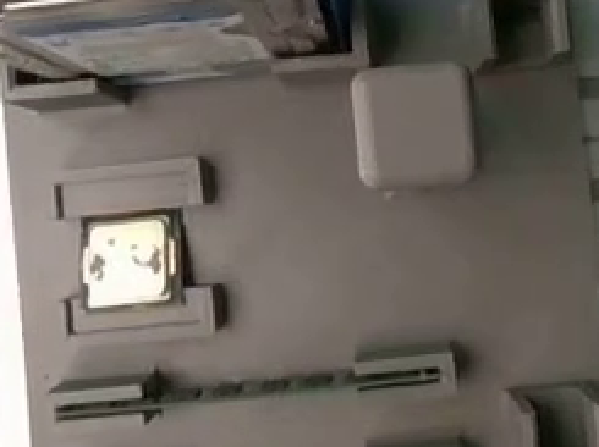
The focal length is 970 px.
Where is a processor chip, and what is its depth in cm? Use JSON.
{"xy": [125, 255], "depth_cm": 35.6}
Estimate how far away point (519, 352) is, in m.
0.367
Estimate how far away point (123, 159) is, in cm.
36.6
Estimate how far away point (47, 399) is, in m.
0.340
